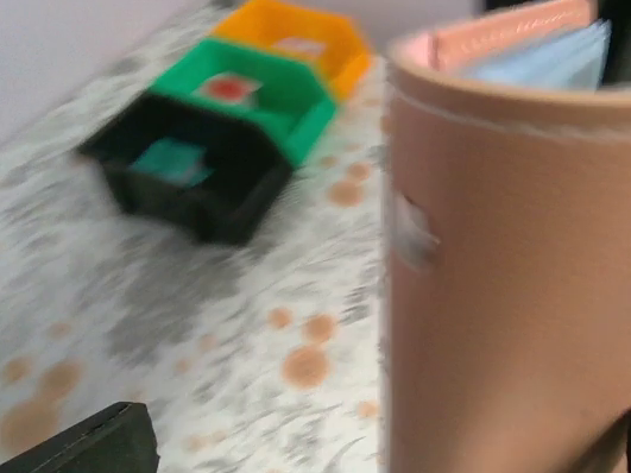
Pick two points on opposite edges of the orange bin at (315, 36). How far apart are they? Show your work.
True span ≈ 18.6 cm
Edges: (240, 7), (366, 70)
Apparent span = √((366 - 240)² + (70 - 7)²) = 141 px
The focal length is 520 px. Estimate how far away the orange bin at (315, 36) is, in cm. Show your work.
Distance from the camera = focal length · true span / apparent span = 520 · 18.6 / 141 = 68.6 cm
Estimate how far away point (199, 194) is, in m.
0.47
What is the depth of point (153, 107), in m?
0.55
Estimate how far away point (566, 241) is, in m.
0.05
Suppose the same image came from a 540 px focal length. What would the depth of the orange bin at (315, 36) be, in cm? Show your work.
Distance from the camera = focal length · true span / apparent span = 540 · 18.6 / 141 = 71.2 cm
